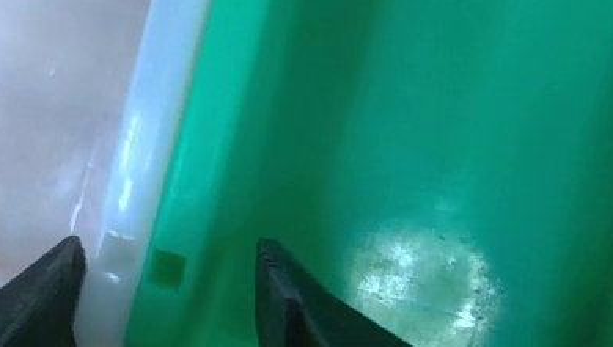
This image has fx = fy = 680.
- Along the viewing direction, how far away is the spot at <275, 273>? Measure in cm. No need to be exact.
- 12 cm
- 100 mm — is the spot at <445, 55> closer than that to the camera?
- no
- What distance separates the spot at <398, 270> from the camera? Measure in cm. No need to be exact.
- 20 cm
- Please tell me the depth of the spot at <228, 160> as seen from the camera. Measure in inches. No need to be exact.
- 5 in
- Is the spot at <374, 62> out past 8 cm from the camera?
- yes
